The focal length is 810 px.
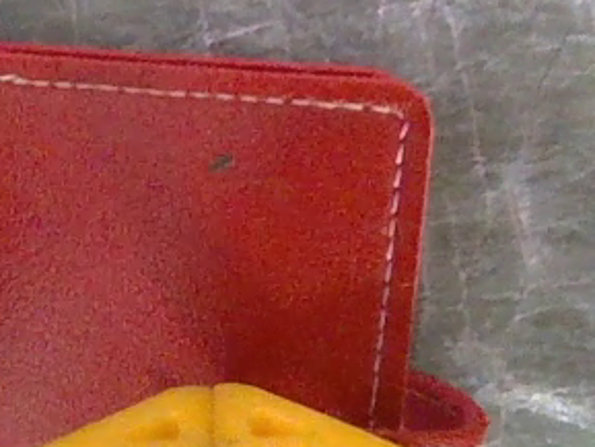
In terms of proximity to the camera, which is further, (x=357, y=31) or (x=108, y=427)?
(x=357, y=31)

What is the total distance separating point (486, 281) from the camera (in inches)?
4.36

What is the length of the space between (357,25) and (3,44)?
47mm

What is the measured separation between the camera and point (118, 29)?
110 millimetres

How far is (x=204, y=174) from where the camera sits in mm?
93

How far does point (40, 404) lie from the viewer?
0.341ft

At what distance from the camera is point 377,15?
103 millimetres

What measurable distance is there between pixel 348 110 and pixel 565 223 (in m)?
0.034

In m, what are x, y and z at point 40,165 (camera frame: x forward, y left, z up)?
(0.094, 0.031, 0.007)

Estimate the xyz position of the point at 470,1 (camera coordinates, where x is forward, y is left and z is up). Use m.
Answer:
(0.100, -0.022, 0.028)

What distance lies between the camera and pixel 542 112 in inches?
4.05

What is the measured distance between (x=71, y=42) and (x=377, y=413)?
65 millimetres

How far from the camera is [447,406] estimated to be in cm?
10.7

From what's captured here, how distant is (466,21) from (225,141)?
0.035 metres

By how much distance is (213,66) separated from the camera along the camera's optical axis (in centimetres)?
9.4

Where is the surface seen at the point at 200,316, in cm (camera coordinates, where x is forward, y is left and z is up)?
(9.9, 1.2, -1.1)

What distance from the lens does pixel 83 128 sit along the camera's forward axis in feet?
0.304

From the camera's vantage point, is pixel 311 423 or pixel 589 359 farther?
pixel 589 359

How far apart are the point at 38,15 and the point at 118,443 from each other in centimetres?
6.4

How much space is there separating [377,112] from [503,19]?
2.2 centimetres

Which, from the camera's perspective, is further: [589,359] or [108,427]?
[589,359]
